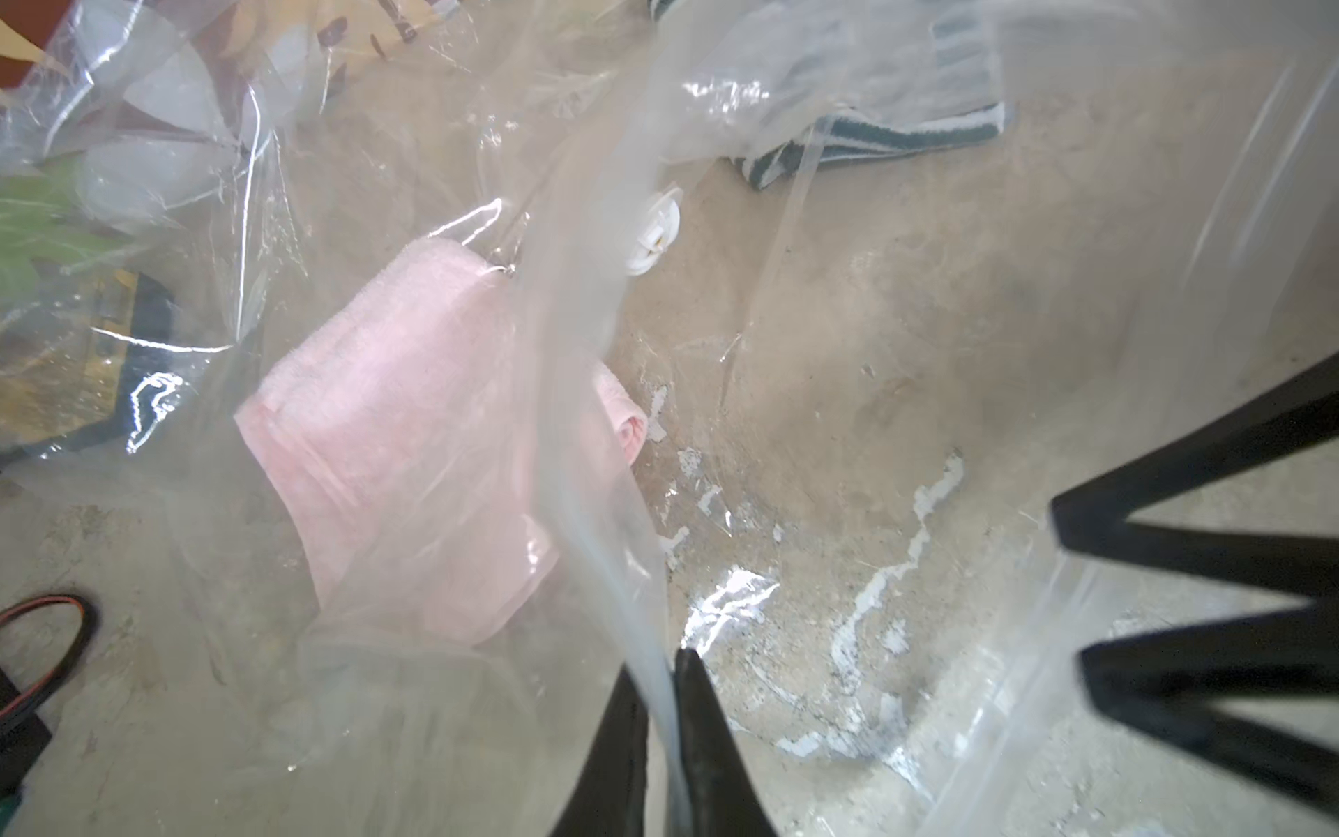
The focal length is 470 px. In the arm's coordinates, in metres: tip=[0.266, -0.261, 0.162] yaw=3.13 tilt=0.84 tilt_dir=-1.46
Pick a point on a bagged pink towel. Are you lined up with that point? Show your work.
Bagged pink towel: at (388, 376)
Going straight down, the gripper lands at: (706, 630)
Offset right in the image ≈ -0.172 m
Offset up in the image ≈ 0.123 m
Image right, in the arm's axes = (cos(yaw), sin(yaw)) = (cos(3.13), sin(3.13)) = (-1.000, 0.012)
Image up, in the arm's axes = (-sin(yaw), cos(yaw)) = (-0.012, -1.000)
Move = offset right × image right + offset up × image up = -0.172 × (-1.000, 0.012) + 0.123 × (-0.012, -1.000) = (0.171, -0.125) m
New position = tip + move = (0.266, -0.261) + (0.171, -0.125) = (0.437, -0.386) m
Distance to move = √(0.171² + (-0.125)²) = 0.212 m
Lined up (within 0.02 m)? 0.212 ≥ 0.02, so no
